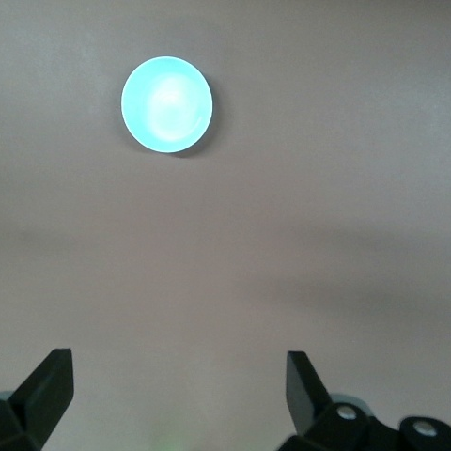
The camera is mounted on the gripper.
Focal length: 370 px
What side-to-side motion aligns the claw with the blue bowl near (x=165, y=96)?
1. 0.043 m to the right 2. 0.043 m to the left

2

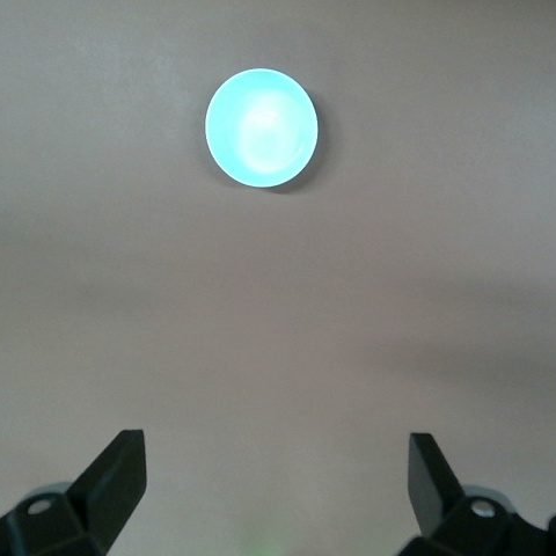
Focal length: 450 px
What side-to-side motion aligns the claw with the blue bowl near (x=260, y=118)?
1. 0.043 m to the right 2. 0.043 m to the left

2

